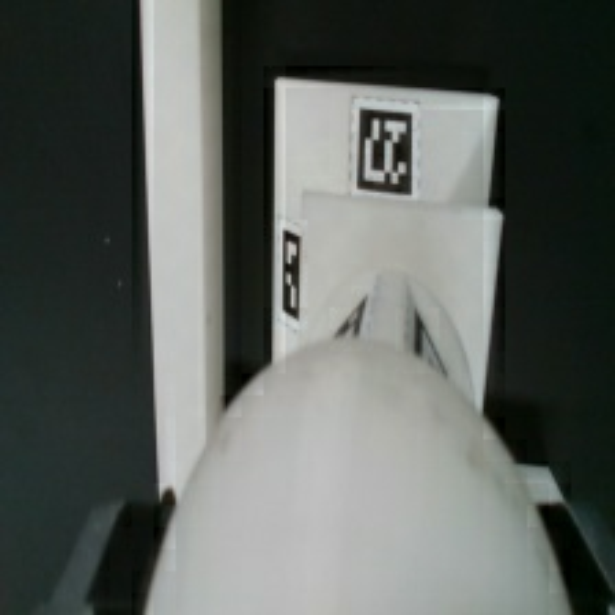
For this image, determine the depth of the spot at column 56, row 317. Use centimeters. Number only. Answer: 20.5
How far is the spot at column 344, row 171 from me, looking through this camera? Use centimeters. Number only. Answer: 16.5
Estimate how far from the lens the spot at column 544, row 289 is. Use centimeters. Number only. Answer: 18.9
What's the distance from my viewpoint to the spot at column 168, row 388? Use centimeters. Number only. Answer: 17.3
